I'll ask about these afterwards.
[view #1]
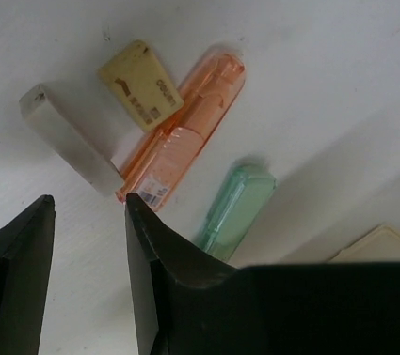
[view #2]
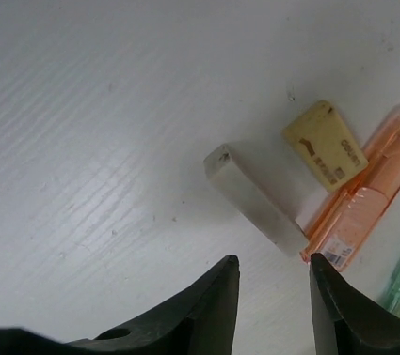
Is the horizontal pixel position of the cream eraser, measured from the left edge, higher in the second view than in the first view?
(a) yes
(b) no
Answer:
a
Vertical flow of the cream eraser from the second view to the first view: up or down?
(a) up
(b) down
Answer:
a
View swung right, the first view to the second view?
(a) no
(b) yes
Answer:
a
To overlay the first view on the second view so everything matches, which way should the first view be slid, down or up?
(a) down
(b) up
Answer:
a
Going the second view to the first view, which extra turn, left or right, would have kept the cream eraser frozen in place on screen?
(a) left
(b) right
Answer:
a
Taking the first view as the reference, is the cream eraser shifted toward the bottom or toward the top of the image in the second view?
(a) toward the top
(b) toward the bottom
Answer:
b
